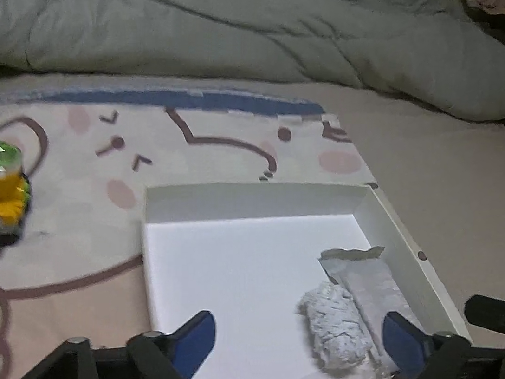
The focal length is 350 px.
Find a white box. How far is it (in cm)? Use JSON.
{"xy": [236, 251], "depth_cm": 35.6}
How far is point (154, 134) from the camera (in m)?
0.407
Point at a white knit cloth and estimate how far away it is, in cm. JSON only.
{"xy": [342, 341], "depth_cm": 28.3}
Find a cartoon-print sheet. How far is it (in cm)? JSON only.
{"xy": [87, 240], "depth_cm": 30.0}
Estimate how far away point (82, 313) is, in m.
0.253
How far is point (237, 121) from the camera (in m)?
0.484
